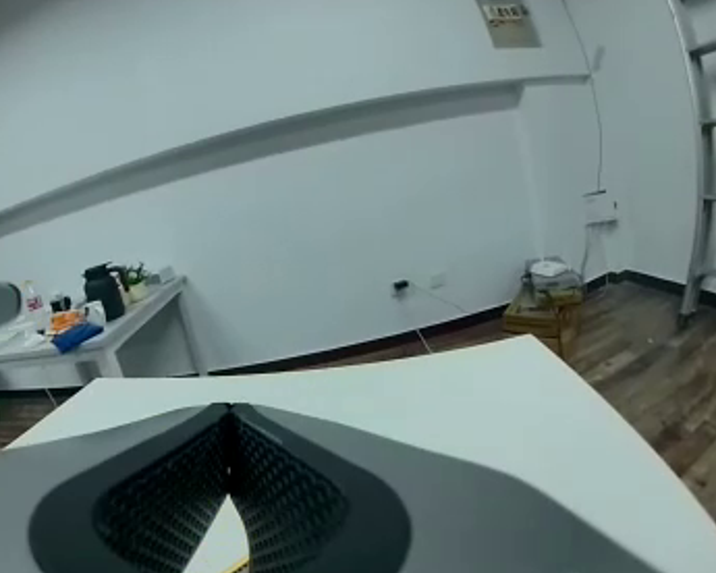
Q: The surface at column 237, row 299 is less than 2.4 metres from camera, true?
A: yep
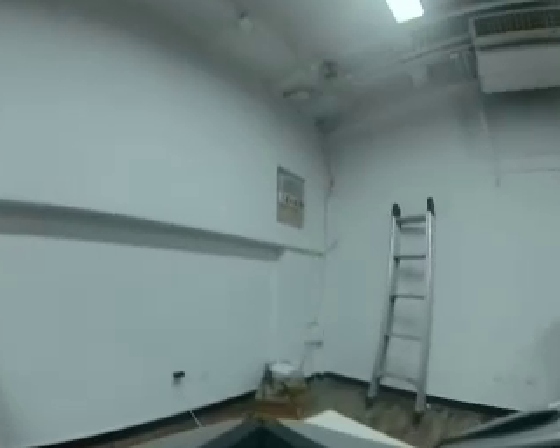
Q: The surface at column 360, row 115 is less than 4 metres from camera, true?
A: yep
